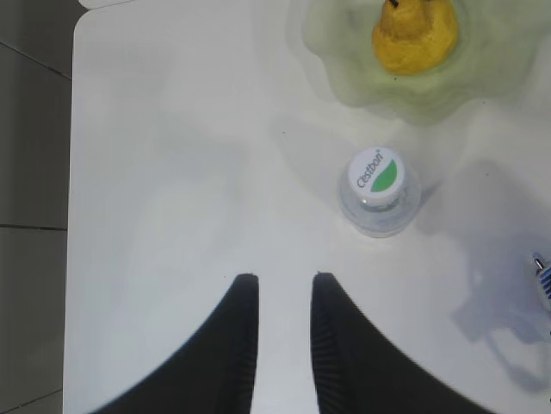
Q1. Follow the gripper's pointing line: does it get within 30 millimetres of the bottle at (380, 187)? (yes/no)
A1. No.

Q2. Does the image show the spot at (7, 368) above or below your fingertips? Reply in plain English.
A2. In the image, the spot at (7, 368) is below the fingertips.

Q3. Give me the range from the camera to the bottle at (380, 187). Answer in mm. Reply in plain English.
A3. It's 239 millimetres away.

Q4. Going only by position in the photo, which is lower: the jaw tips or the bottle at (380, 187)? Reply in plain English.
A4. In the photo, the jaw tips appear lower than the bottle at (380, 187).

